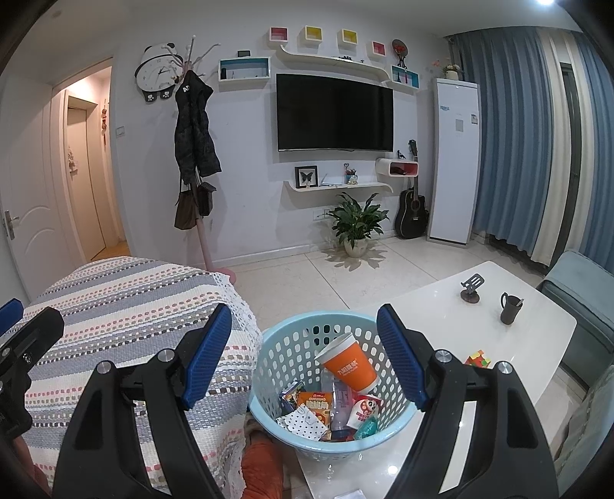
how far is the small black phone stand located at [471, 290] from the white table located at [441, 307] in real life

~0.16 metres

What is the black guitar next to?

The guitar is next to the tall white cabinet or fridge.

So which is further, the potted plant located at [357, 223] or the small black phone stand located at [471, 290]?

The potted plant

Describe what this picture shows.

A living room seen past black and blue gripper fingers, with a basket of assorted items, a white table, a striped cloth, and a wall-mounted TV in the background.

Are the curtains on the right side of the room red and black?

No, they are blue and cream.

